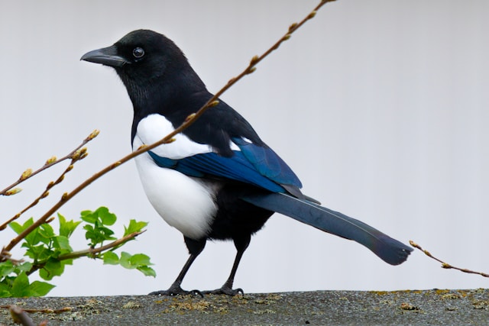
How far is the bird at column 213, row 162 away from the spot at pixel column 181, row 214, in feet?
0.2 feet
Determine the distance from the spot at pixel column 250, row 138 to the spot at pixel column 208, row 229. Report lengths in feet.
0.3 feet
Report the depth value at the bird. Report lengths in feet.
4.0 feet
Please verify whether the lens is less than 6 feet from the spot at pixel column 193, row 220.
Yep
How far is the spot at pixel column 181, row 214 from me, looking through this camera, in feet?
4.0 feet
